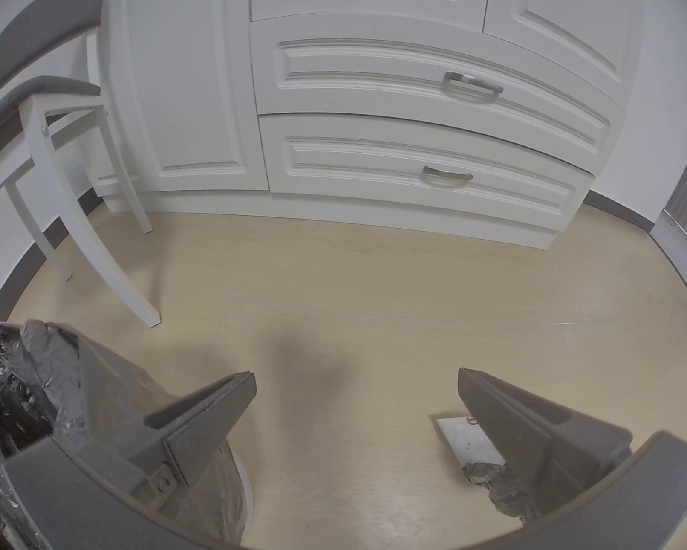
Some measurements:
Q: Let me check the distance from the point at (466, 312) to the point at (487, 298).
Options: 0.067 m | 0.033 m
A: 0.067 m
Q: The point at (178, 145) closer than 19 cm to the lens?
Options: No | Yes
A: No
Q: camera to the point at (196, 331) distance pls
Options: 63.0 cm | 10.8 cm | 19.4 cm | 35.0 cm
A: 35.0 cm
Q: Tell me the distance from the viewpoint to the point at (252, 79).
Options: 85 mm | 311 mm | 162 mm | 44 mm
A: 311 mm
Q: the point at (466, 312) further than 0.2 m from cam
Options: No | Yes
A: Yes
